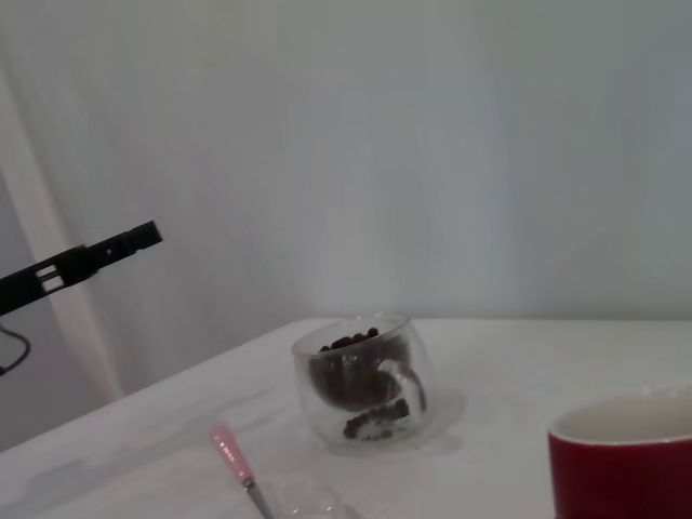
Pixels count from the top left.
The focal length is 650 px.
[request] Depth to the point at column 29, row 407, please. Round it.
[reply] 173 centimetres.
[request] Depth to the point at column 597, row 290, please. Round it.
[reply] 57 centimetres.
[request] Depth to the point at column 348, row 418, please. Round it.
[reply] 46 centimetres.
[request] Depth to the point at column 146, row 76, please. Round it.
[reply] 100 centimetres.
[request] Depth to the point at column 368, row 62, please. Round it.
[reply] 67 centimetres.
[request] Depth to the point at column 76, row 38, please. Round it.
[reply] 113 centimetres.
